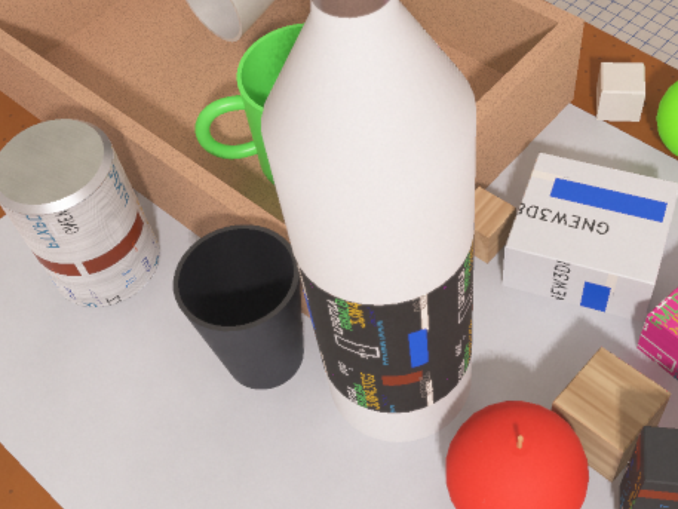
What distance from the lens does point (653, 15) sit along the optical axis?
163.2 cm

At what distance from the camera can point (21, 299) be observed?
2.075ft

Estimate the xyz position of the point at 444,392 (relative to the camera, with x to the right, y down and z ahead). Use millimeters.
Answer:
(58, 76, 507)

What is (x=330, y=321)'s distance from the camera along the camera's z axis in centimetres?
44.7

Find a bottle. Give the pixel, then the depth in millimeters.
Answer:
(377, 192), 351 millimeters

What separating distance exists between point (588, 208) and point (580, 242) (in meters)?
0.03

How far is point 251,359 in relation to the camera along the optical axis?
20.79 inches

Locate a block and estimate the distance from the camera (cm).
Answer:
(491, 224), 58.7 cm

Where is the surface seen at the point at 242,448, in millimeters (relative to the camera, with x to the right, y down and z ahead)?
(-58, 117, 551)

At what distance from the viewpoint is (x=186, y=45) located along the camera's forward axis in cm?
75.6

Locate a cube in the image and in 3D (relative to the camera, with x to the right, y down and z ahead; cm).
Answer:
(610, 410), at (14.6, 8.4, 49.0)

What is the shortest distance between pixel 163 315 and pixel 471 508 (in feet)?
0.82

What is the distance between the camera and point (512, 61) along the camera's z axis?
0.68 m

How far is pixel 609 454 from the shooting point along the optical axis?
1.609 feet

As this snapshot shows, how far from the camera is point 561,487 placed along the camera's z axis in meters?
0.45

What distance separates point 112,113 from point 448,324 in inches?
11.52

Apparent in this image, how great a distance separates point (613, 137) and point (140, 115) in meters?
0.35
